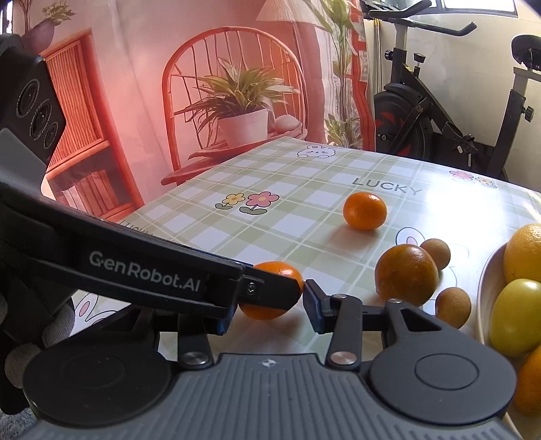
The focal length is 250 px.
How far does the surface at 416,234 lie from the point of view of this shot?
About 20.4 cm
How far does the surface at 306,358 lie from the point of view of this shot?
About 5.7 cm
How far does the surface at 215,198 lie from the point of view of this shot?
About 33.5 cm
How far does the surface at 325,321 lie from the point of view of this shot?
About 9.4 cm
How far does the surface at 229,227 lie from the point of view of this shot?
About 26.9 cm
